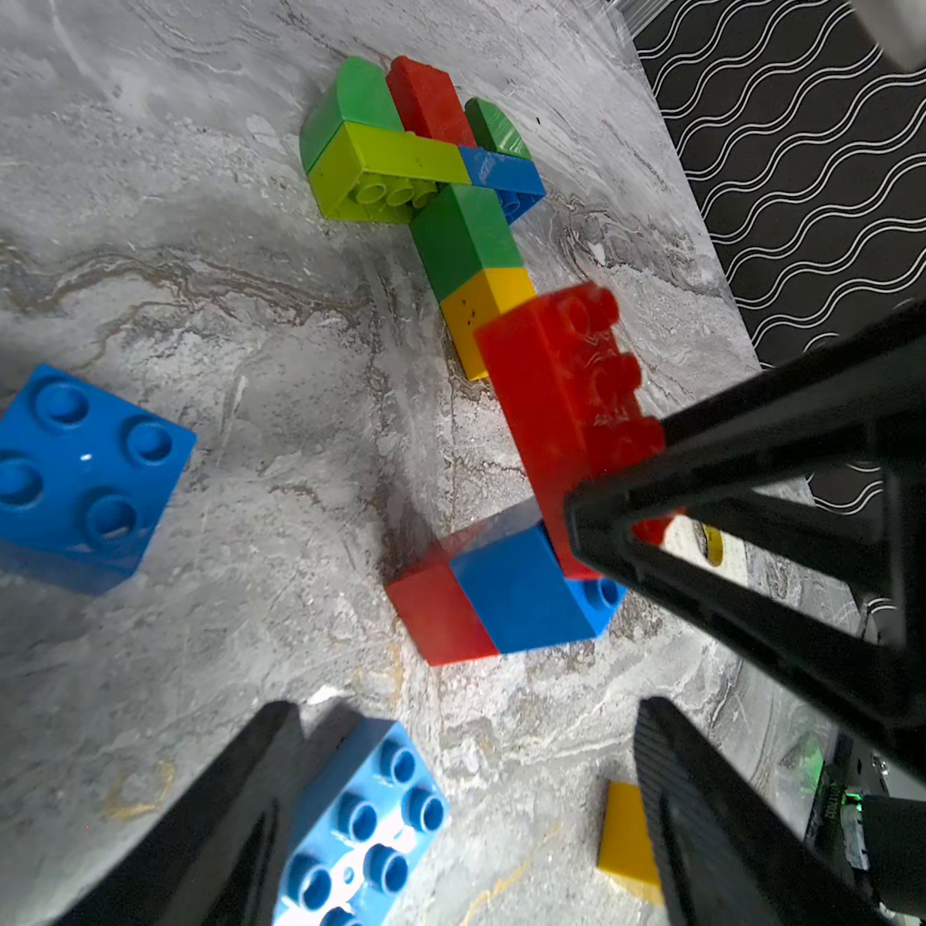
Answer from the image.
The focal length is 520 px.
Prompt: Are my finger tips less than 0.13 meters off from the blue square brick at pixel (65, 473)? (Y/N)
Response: Y

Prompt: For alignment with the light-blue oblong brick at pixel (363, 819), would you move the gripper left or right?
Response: left

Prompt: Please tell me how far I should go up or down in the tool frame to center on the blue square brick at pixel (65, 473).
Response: 3.7 centimeters up

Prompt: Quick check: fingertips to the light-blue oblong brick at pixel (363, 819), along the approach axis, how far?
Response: ~1.8 centimeters

